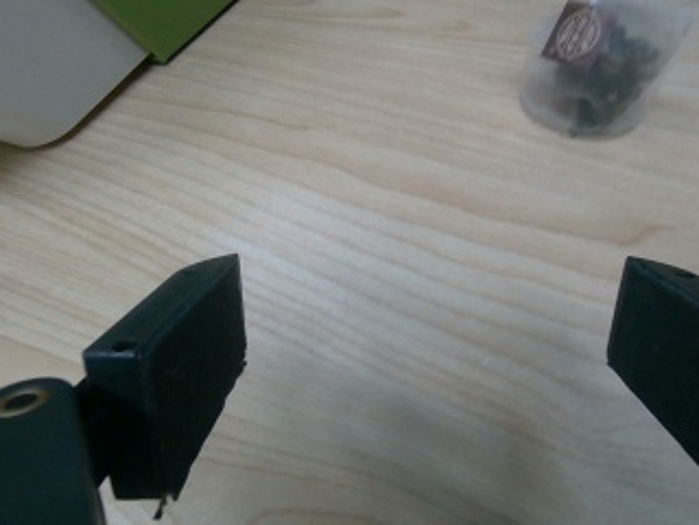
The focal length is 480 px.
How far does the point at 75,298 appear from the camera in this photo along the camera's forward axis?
0.159 meters

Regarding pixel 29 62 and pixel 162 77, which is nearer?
pixel 29 62

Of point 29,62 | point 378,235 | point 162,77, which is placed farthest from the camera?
point 162,77

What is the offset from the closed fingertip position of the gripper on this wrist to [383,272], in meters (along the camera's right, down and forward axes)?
(-0.005, -0.003, 0.040)

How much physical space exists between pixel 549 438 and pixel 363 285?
68 millimetres

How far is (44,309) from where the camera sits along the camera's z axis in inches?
6.24

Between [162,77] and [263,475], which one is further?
[162,77]

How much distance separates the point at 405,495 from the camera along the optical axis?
0.377 ft

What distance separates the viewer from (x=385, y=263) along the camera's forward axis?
15.3cm

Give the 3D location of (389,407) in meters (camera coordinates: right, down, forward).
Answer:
(0.011, 0.039, 0.127)

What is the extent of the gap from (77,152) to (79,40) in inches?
1.72

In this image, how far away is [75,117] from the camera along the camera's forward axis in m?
0.203

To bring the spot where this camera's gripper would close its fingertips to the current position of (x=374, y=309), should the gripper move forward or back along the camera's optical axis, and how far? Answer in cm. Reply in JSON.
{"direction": "forward", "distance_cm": 3.3}

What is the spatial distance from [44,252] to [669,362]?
0.188 meters

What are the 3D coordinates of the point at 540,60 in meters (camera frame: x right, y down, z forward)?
(0.069, -0.073, 0.166)

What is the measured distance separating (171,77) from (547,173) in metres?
0.173

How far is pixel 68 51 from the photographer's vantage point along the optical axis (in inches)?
7.56

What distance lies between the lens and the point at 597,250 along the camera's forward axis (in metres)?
0.147

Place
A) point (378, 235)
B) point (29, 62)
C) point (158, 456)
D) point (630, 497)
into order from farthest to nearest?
point (29, 62) > point (378, 235) > point (630, 497) > point (158, 456)

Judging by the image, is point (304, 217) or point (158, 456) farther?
point (304, 217)

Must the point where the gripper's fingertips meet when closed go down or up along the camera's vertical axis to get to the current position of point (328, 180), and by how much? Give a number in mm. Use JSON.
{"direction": "up", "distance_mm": 37}

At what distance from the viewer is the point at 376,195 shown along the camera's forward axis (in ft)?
0.558

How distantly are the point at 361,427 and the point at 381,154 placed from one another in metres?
0.102

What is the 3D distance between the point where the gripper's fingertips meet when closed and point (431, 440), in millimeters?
41

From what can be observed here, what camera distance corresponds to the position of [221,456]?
0.126m

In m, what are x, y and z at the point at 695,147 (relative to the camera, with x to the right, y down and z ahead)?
(0.129, -0.043, 0.167)

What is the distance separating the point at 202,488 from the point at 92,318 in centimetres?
6.7
